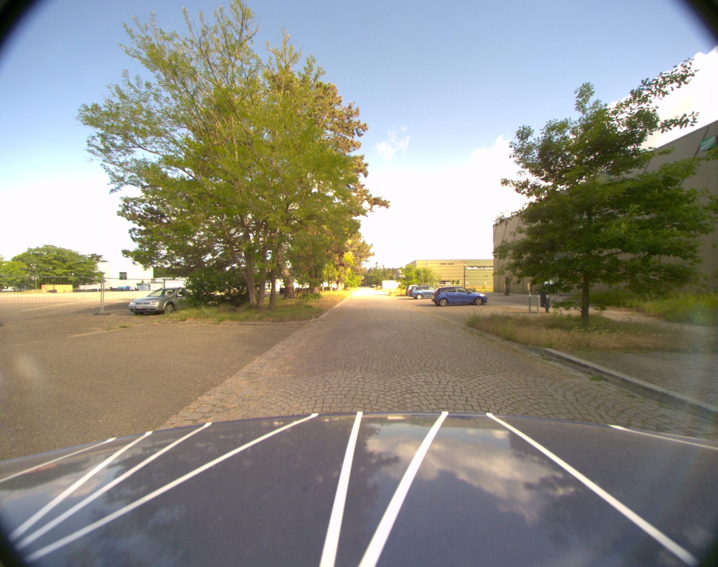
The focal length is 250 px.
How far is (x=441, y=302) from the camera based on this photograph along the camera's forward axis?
1869 cm

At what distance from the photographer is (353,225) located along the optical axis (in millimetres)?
9560

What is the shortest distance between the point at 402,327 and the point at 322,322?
4128 millimetres

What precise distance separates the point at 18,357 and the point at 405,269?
36.9 meters

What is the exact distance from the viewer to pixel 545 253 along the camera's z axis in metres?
8.38

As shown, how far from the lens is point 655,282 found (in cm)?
685

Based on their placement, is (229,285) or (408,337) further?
(229,285)

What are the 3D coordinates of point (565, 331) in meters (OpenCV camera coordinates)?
(6.52, 1.42, 8.01)

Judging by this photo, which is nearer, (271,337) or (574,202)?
(574,202)

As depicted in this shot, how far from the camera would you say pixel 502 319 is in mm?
9545

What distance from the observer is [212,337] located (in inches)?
330

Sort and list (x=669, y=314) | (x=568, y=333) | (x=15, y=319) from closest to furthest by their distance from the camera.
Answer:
(x=568, y=333), (x=669, y=314), (x=15, y=319)

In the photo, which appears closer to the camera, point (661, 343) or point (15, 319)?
point (661, 343)

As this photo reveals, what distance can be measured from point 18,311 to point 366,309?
2266 centimetres

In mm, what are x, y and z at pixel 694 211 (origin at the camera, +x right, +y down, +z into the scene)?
(7562, -1682, 5712)

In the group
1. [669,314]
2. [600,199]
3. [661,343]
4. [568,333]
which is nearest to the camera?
[661,343]

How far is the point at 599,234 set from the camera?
20.3ft

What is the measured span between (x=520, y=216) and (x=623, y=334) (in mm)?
4197

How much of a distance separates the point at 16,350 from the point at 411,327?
11.7m

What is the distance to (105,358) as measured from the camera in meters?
5.92

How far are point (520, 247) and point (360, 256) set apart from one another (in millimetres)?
37729

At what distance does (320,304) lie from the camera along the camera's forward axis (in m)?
17.9

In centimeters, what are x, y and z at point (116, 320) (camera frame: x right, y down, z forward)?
(-1188, 166, 1227)
